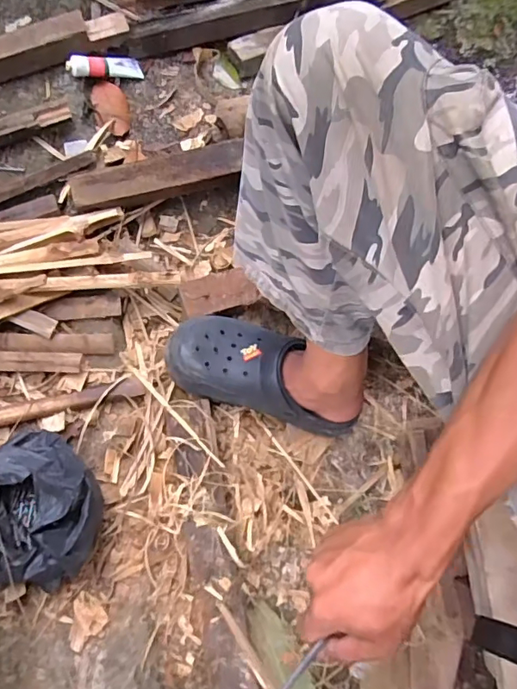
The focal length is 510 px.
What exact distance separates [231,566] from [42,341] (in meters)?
0.39

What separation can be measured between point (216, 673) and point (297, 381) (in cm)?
35.3

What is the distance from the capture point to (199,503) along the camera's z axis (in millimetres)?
676

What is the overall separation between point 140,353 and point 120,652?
1.211 ft

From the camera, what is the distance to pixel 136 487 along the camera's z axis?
0.68m

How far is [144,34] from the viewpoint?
0.85m

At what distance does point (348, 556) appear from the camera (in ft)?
1.40

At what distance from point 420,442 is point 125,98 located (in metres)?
0.73

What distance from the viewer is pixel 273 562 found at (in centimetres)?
72.0

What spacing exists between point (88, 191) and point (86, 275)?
0.14 metres

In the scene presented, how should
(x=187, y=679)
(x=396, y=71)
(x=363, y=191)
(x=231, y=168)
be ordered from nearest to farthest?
(x=396, y=71), (x=363, y=191), (x=187, y=679), (x=231, y=168)

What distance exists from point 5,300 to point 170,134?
1.375 ft

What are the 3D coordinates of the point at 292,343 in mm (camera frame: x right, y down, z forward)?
(39, -5, 679)

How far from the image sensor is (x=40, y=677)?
620 millimetres

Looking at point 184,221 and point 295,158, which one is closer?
point 295,158

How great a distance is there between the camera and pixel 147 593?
0.66 m

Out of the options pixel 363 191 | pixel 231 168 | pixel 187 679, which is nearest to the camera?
pixel 363 191

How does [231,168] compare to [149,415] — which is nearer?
[149,415]

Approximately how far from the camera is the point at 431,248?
15.10 inches

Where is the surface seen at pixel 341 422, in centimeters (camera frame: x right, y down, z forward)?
(10.2, 9.7, 71.0)

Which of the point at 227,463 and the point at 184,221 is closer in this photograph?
the point at 227,463

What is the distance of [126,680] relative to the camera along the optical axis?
633 mm

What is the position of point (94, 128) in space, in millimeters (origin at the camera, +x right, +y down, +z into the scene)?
(-285, -376, 824)
